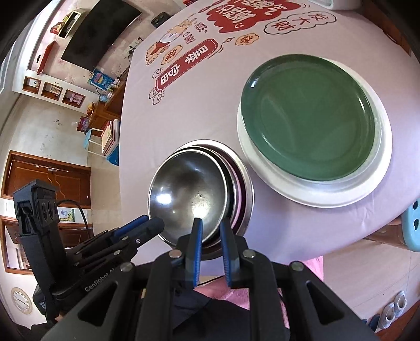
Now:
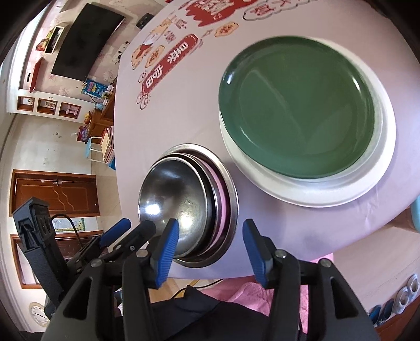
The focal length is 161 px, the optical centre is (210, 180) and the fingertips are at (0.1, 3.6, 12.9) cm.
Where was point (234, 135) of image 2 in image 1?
[252, 135]
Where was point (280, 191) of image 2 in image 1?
[288, 191]
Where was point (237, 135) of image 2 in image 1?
[256, 135]
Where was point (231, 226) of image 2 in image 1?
[244, 220]
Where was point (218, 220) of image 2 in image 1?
[234, 213]
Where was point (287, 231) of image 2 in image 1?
[292, 229]
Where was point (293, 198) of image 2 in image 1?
[300, 197]
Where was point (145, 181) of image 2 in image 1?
[160, 170]
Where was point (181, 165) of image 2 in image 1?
[201, 158]
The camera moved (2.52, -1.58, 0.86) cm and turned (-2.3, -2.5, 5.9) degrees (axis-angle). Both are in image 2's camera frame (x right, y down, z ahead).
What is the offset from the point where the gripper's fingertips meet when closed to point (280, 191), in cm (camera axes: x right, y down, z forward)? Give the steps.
In image 1: (288, 191)
Lens distortion: too large to triangulate
Estimated depth ≈ 15.3 cm
Right of the camera ≈ 7.1 cm
Down from the camera ≈ 1.1 cm
From the fingertips = (right, down, depth) - fingertips = (7.1, 1.1, 15.3) - (0.1, 3.6, 12.9) = (7.0, -2.5, 2.4) cm
Would closing now pinch that exact spot? no
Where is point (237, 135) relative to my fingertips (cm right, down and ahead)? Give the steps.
In image 1: (256, 135)
Lens distortion: small
Corrected for the turn = (256, 135) rotated by (2.3, 2.5, -5.9) degrees = (259, 122)
Parallax in x = 259 - 237 = 22 px
Pixels from centre = 259 - 210 = 49 px
Depth = (focal length × move right - pixels from centre × move ahead) / parallax = (161 × 2.52 - 49 × 0.86) / 22 = (405.72 - 42.14) / 22 = 363.58 / 22 = 16.5 cm
Right of the camera ≈ 2.9 cm
Down from the camera ≈ -4.9 cm
From the fingertips = (right, down, depth) - fingertips = (2.9, -4.9, 16.5) - (0.1, 3.6, 12.9) = (2.8, -8.5, 3.6) cm
Would closing now pinch that exact spot? no
